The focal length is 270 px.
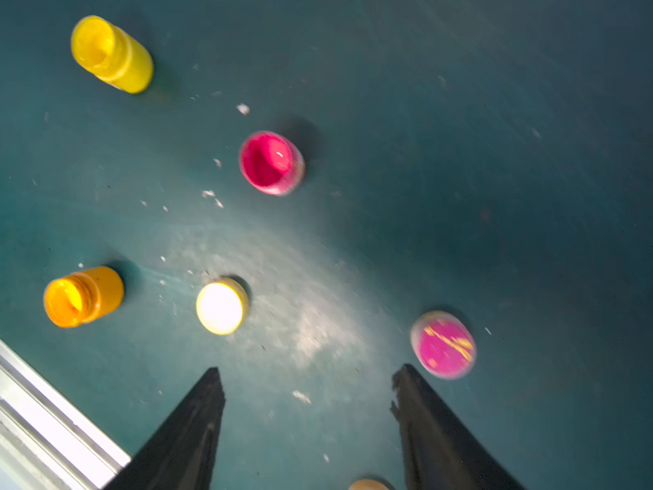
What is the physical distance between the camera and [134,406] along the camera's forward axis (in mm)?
208

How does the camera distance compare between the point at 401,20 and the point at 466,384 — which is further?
the point at 466,384

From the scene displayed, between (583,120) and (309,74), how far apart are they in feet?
0.530

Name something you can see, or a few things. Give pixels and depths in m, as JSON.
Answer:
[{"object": "open pink paint jar", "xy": [271, 162], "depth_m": 0.165}]

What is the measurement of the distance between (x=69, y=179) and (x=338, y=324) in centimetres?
22.8

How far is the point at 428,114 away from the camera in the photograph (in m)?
0.171

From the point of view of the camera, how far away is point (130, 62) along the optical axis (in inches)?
6.36

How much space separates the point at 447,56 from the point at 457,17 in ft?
0.071

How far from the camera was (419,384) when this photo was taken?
0.286 feet

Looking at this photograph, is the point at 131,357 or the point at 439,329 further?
the point at 131,357

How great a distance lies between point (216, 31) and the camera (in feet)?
0.572

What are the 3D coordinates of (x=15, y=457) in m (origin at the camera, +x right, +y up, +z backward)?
(-0.264, -0.169, -0.221)

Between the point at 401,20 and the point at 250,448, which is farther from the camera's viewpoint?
the point at 250,448

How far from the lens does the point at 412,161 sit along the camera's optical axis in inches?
6.87

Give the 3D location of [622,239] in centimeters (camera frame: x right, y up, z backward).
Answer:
(16.7, 0.3, -17.1)

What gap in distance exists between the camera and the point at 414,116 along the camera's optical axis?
17.2cm

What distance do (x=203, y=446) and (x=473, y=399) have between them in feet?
0.556

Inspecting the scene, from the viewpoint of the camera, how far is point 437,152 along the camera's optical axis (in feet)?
0.568
